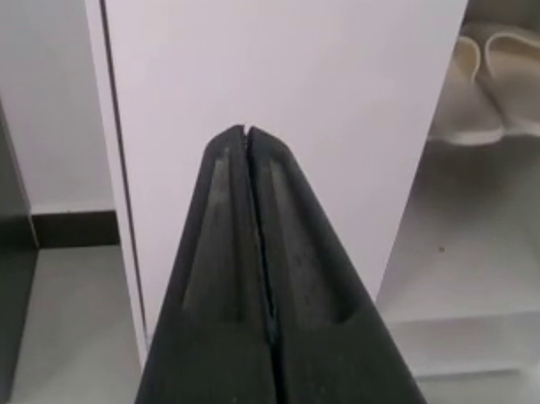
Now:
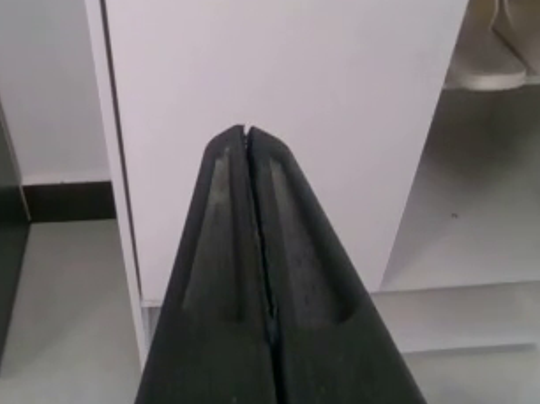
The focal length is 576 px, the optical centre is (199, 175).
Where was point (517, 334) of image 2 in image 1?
[501, 360]
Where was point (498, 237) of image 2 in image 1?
[482, 270]
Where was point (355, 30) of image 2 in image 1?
[345, 100]
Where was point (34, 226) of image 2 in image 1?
[42, 252]
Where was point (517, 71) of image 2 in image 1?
[496, 127]
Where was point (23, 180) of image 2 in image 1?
[32, 209]
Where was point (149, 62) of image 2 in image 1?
[157, 127]
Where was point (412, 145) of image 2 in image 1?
[398, 197]
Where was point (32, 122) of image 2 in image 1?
[41, 156]
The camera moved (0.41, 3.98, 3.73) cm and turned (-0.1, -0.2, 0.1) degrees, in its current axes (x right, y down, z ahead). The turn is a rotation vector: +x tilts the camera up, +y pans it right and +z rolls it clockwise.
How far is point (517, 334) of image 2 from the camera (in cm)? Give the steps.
Same point in image 1: (501, 360)
Lens distortion: small
Corrected for the turn = (501, 360) rotated by (0.1, 0.2, -0.1) degrees = (504, 359)
Parallax in y = 359 - 334 = 25 px
Pixels from centre = 359 - 175 = 184 px
Depth = (focal length * move down - pixels from centre * move ahead) / parallax = (576 * 3.98 - 184 * 3.73) / 25 = (2292.48 - 686.32) / 25 = 1606.16 / 25 = 64.2 cm
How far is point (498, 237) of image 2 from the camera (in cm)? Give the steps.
Same point in image 1: (482, 270)
Lens distortion: small
Corrected for the turn = (482, 270) rotated by (0.1, 0.2, -0.1) degrees = (485, 269)
Parallax in y = 269 - 237 = 32 px
Pixels from centre = 269 - 175 = 94 px
Depth = (focal length * move down - pixels from centre * move ahead) / parallax = (576 * 3.98 - 94 * 3.73) / 32 = (2292.48 - 350.62) / 32 = 1941.86 / 32 = 60.7 cm
